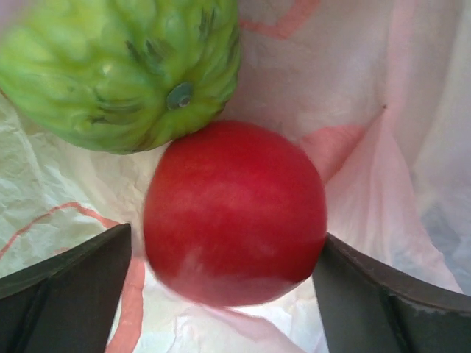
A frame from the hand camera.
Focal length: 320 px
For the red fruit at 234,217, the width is 70 millimetres.
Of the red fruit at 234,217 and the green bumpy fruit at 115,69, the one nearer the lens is the green bumpy fruit.
